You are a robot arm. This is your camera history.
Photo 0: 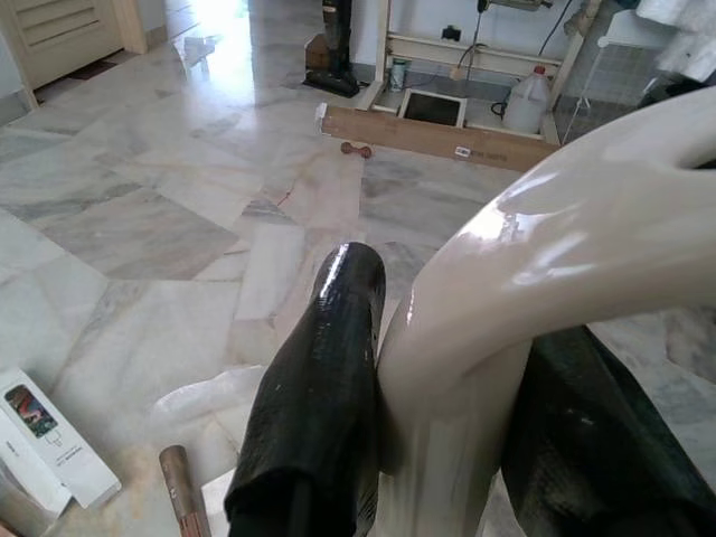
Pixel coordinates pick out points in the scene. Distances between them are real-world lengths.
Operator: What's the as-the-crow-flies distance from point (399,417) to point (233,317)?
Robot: around 979 mm
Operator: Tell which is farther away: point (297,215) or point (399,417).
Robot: point (297,215)
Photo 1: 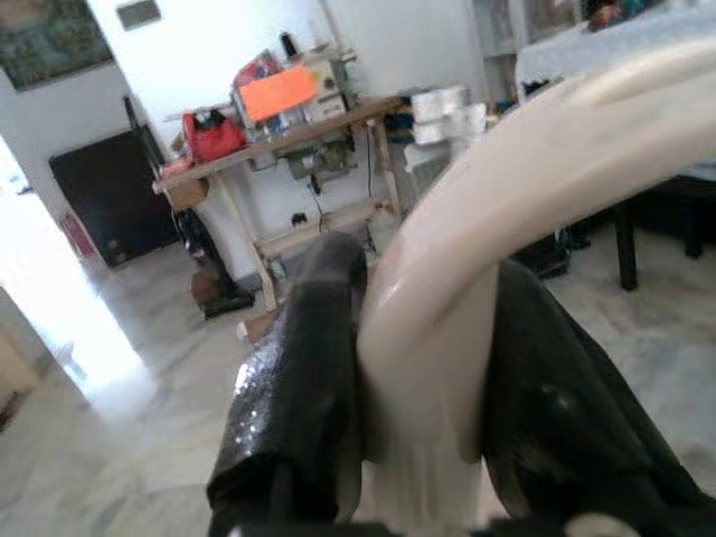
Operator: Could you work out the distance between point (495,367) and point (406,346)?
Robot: around 13 mm
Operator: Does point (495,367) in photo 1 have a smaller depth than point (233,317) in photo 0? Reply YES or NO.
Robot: YES
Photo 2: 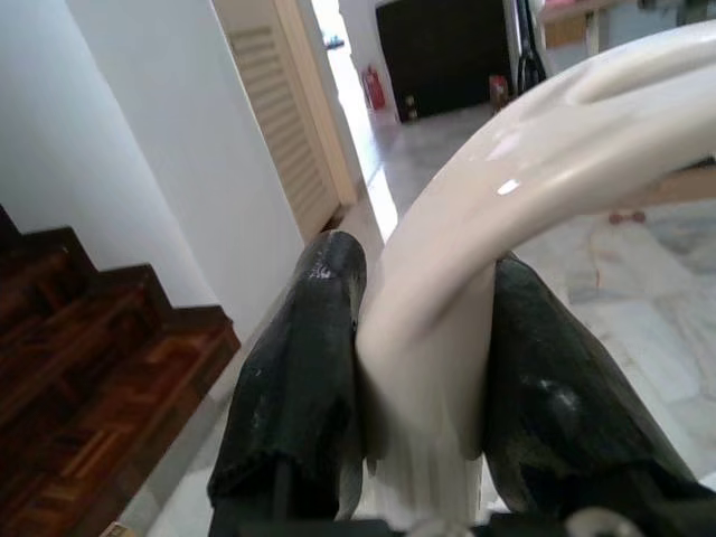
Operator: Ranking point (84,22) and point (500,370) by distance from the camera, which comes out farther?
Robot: point (84,22)
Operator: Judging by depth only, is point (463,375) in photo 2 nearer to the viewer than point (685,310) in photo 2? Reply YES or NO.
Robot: YES
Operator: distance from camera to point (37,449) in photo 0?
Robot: around 719 mm
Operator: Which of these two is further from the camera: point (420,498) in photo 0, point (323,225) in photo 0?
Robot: point (323,225) in photo 0
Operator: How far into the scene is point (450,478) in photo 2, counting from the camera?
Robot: around 71 mm
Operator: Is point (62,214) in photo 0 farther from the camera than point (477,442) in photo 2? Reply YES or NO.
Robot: YES
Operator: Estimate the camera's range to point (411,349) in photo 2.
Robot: around 58 mm
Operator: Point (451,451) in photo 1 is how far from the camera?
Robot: around 69 mm
